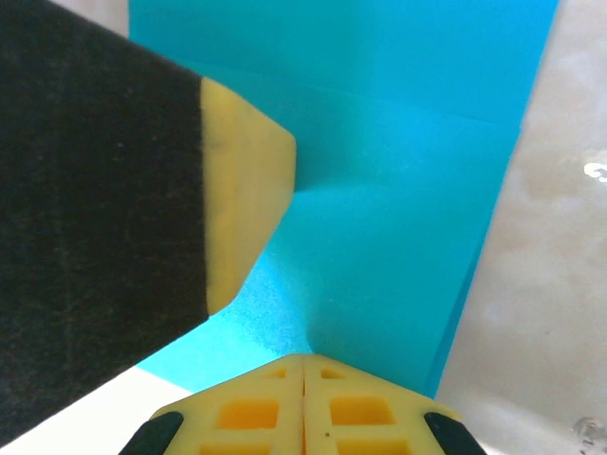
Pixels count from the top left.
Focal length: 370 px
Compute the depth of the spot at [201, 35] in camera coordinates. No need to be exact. 0.09 meters or so.
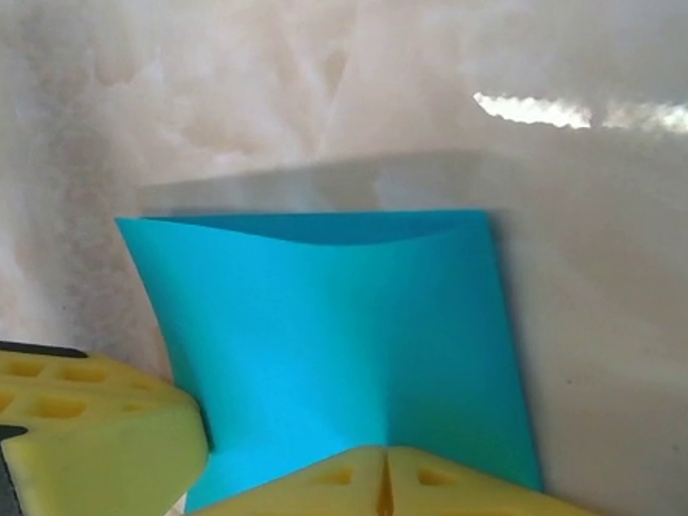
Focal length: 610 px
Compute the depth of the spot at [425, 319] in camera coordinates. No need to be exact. 0.08 meters or so.
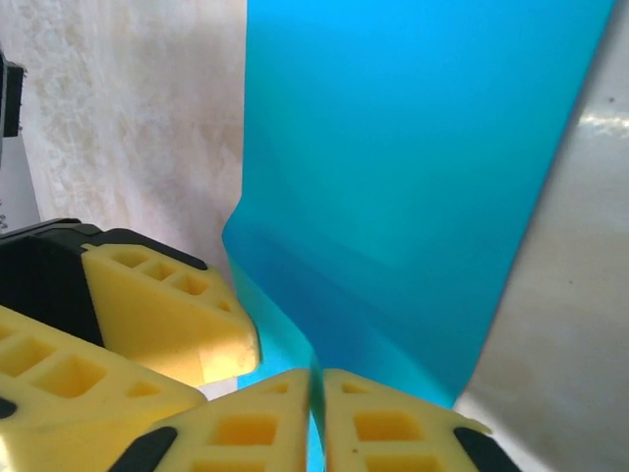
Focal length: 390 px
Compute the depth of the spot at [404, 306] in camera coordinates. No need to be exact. 0.10 meters or so.
